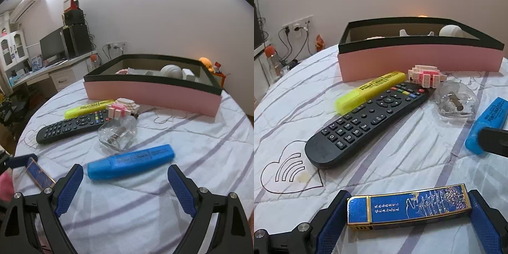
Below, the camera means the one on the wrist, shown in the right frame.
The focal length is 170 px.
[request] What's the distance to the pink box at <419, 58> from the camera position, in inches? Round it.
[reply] About 9 inches.
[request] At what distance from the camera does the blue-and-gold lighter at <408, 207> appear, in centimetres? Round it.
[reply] About 9 centimetres.
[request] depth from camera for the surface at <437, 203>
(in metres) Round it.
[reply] About 0.09 metres.
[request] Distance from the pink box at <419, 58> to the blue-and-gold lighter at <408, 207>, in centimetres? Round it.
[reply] About 21 centimetres.
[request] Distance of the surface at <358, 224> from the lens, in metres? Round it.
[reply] About 0.09 metres.
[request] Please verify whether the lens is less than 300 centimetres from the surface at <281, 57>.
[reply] Yes.
